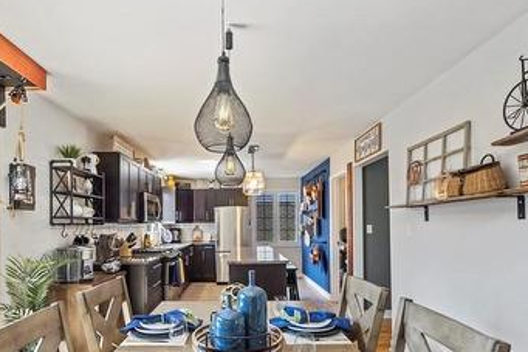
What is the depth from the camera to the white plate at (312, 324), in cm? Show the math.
Edge pixels: (288, 327), (336, 323)
Physical size across the view ≈ 22.2 cm
Apparent size = √((336 - 288)² + (327 - 323)²) = 48 px
Focal length ≈ 370 px
Distance = focal length · physical size / apparent size = 370 · 22.2 / 48 = 171.1 cm
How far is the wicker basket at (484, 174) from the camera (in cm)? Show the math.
Edge pixels: (459, 189), (506, 178)
Physical size across the view ≈ 27.5 cm
Apparent size = √((506 - 459)² + (189 - 178)²) = 48 px
Distance = focal length · physical size / apparent size = 370 · 27.5 / 48 = 212.0 cm
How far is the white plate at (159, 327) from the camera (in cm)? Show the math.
Edge pixels: (136, 328), (177, 328)
Physical size across the view ≈ 18.0 cm
Apparent size = 177 - 136 = 41 px
Distance = focal length · physical size / apparent size = 370 · 18.0 / 41 = 162.4 cm
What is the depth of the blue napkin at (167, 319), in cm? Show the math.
Edge pixels: (124, 325), (200, 321)
Physical size across the view ≈ 35.9 cm
Apparent size = √((200 - 124)² + (325 - 321)²) = 76 px
Distance = focal length · physical size / apparent size = 370 · 35.9 / 76 = 174.8 cm
